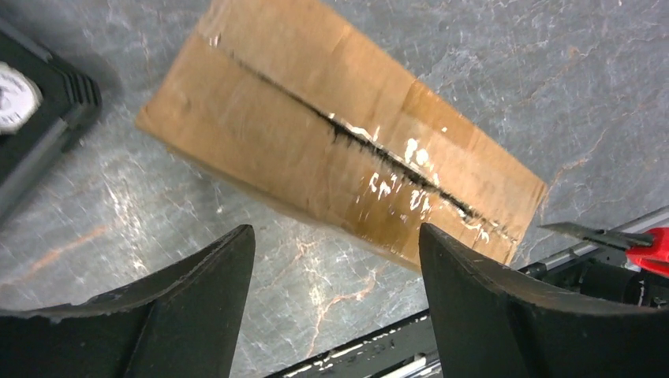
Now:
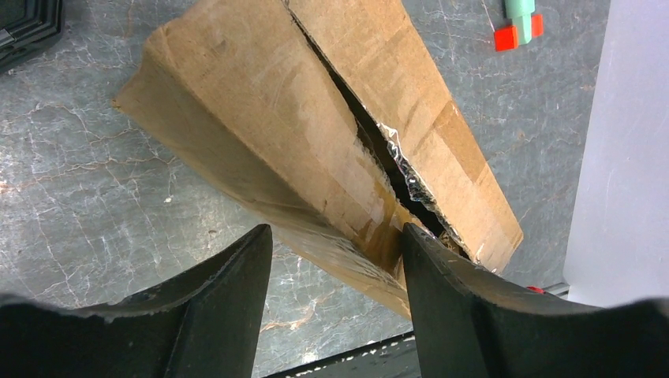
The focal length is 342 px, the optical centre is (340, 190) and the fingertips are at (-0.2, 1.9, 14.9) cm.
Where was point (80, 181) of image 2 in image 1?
[149, 212]
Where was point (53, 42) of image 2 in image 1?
[99, 112]
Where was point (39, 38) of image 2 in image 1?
[85, 115]
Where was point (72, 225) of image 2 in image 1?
[154, 246]
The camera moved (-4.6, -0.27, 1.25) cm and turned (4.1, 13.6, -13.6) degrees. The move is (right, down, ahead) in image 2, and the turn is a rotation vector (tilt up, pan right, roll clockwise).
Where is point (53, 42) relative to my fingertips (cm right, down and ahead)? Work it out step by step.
Same point in image 1: (99, 112)
Lens distortion: small
With the camera's turn undone = (99, 112) rotated by (-4.1, -13.6, 13.6) degrees = (-11, 47)
Disparity in x = -11 − 53 = -64 px
Pixels from centre = -11 − 340 = -351 px
Depth = (focal length × move right − pixels from centre × move ahead) / disparity = (342 × (-4.6) − (-351) × 1.25) / (-64) = (-1573.2 − (-438.75)) / (-64) = -1134.45 / (-64) = 17.7 cm
Right of the camera ≈ -15.0 cm
Down from the camera ≈ -7.7 cm
From the fingertips = (right, down, depth) − fingertips = (-15.0, -7.7, 17.7) − (-0.2, 1.9, 14.9) = (-14.8, -9.6, 2.8) cm
If I closed now, would that point be between the fingertips? no
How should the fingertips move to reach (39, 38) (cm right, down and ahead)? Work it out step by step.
Same point in image 1: (85, 115)
Lens distortion: small
With the camera's turn undone = (85, 115) rotated by (-4.1, -13.6, 13.6) degrees = (-32, 45)
Disparity in x = -32 − 39 = -71 px
Pixels from centre = -32 − 340 = -372 px
Depth = (focal length × move right − pixels from centre × move ahead) / disparity = (342 × (-4.6) − (-372) × 1.25) / (-71) = (-1573.2 − (-465)) / (-71) = -1108.2 / (-71) = 15.6 cm
Right of the camera ≈ -13.9 cm
Down from the camera ≈ -6.9 cm
From the fingertips = (right, down, depth) − fingertips = (-13.9, -6.9, 15.6) − (-0.2, 1.9, 14.9) = (-13.7, -8.8, 0.7) cm
If I closed now, would that point be between the fingertips? no
